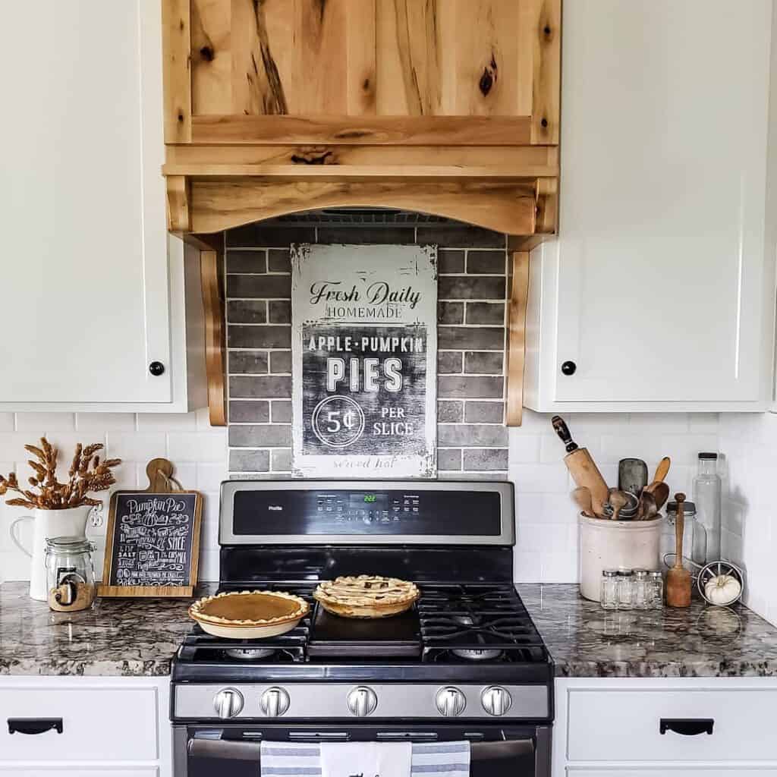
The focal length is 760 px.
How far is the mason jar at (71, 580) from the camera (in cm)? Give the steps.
Opposite edges: (70, 537), (71, 612)
Actual size parallel to the image plane ≈ 19.1 cm
Size in pixels = √((71 - 70)² + (612 - 537)²) = 75 px
Distance from the camera = focal length × actual size / size in pixels = 760 × 19.1 / 75 = 193.5 cm
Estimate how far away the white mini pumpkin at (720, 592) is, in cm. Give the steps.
Opposite edges: (703, 590), (741, 590)
Actual size parallel to the image plane ≈ 9.9 cm
Size in pixels = 741 - 703 = 38 px
Distance from the camera = focal length × actual size / size in pixels = 760 × 9.9 / 38 = 198.0 cm
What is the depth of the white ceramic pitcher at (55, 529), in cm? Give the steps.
Opposite edges: (89, 506), (31, 597)
Actual size parallel to the image plane ≈ 29.0 cm
Size in pixels = √((89 - 31)² + (597 - 506)²) = 108 px
Distance from the camera = focal length × actual size / size in pixels = 760 × 29.0 / 108 = 204.1 cm
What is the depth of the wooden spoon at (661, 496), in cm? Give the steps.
Opposite edges: (656, 484), (662, 508)
Actual size parallel to the image plane ≈ 6.8 cm
Size in pixels = √((662 - 656)² + (508 - 484)²) = 25 px
Distance from the camera = focal length × actual size / size in pixels = 760 × 6.8 / 25 = 206.7 cm
